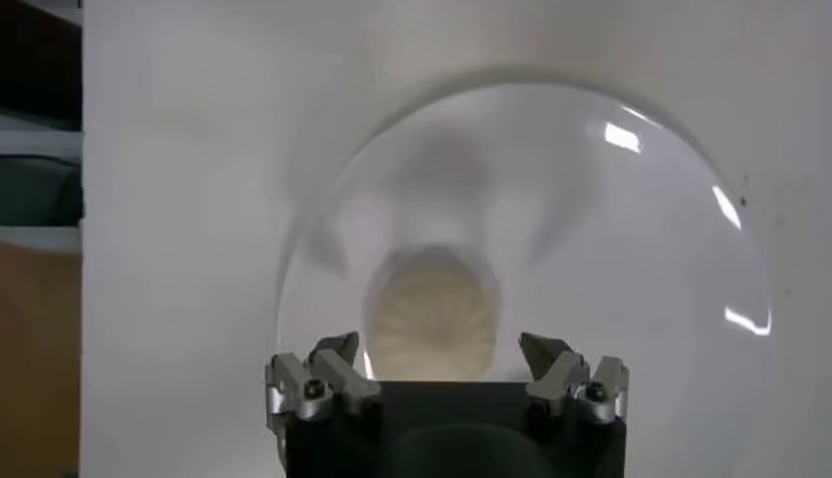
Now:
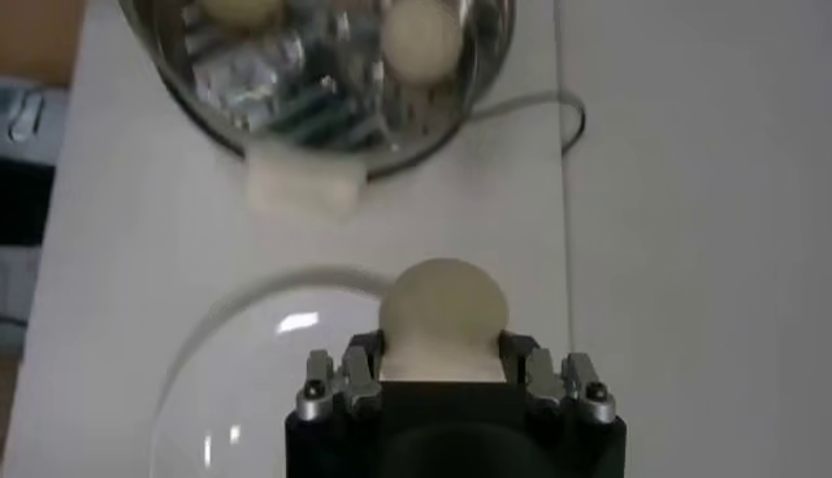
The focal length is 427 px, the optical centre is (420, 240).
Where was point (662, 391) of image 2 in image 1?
out of view
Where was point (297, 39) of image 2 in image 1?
out of view
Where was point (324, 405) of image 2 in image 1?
on the gripper
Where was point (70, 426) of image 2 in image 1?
[160, 317]
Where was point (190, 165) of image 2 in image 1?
out of view
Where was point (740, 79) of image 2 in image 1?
out of view
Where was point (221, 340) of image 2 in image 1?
[364, 185]
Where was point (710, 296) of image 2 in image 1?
out of view
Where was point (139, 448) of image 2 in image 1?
[258, 352]
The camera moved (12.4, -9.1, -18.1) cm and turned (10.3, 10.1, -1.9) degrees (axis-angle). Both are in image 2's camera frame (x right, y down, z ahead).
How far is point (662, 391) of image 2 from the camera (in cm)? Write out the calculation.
Same point in image 1: out of view, so can't triangulate
Depth by eye ≈ 56.2 cm
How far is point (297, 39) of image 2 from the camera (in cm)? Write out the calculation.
Same point in image 1: out of view, so can't triangulate
Depth by eye ≈ 37.1 cm
